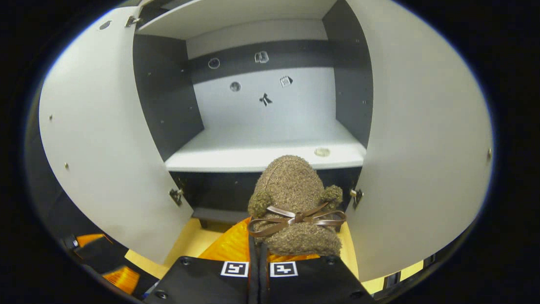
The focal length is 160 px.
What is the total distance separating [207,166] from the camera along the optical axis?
310 mm

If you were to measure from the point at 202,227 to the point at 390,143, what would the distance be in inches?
24.18

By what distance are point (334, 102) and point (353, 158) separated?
0.301 m

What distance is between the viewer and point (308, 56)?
0.414m

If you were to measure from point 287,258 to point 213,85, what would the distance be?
1.891 feet

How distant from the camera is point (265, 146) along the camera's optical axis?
1.235 ft

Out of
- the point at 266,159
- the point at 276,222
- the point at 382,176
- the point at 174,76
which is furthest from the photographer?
the point at 174,76

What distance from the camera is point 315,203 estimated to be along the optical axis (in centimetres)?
12.6

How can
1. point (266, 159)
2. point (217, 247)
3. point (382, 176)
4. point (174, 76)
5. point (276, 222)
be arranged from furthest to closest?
point (174, 76), point (266, 159), point (382, 176), point (276, 222), point (217, 247)

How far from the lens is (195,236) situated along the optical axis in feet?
1.420

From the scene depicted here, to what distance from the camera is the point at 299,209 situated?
0.389ft

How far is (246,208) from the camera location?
42.4 centimetres

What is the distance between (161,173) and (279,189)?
33.2 centimetres

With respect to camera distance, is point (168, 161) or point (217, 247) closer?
point (217, 247)

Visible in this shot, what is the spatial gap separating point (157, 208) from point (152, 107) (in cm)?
28.6

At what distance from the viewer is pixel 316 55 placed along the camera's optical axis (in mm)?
408

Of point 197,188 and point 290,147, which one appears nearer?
point 290,147

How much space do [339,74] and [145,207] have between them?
0.643 metres

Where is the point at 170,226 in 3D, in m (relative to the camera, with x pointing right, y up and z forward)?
(-0.255, -0.220, 0.303)

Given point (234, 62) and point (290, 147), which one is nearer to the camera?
point (290, 147)

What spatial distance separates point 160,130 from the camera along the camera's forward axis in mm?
335

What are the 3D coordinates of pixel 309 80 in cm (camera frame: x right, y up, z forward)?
(13.3, 26.6, 45.9)

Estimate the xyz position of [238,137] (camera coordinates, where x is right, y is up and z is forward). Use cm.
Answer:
(-9.5, 5.0, 46.4)
